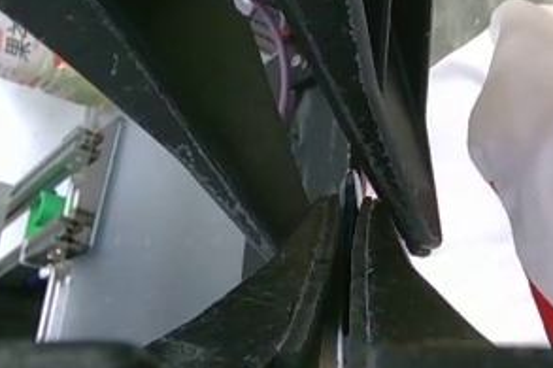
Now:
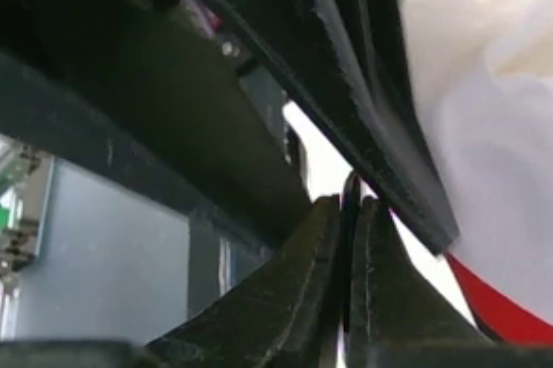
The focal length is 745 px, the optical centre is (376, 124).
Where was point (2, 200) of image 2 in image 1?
[59, 189]
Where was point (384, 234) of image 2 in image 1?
on the gripper
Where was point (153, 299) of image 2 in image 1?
[205, 299]
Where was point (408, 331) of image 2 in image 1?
on the gripper
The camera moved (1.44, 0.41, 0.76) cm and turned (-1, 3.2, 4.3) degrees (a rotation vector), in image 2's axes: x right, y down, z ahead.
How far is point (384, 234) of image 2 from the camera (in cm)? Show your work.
Same point in image 1: it moves with the camera, so can't triangulate
Depth ≈ 12.0 cm
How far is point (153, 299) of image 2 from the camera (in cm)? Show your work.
Same point in image 1: (205, 299)
Lens distortion: small
With the camera's turn undone = (205, 299) rotated by (1, -3.2, -4.3) degrees = (175, 302)
Parallax in x = 175 - 153 = 22 px
Pixels from centre = 175 - 376 = -201 px
Depth = (focal length · move right - pixels from centre · move ahead) / parallax = (745 · 1.44 - (-201) · 0.76) / 22 = (1072.8 - (-152.76)) / 22 = 1225.56 / 22 = 55.7 cm
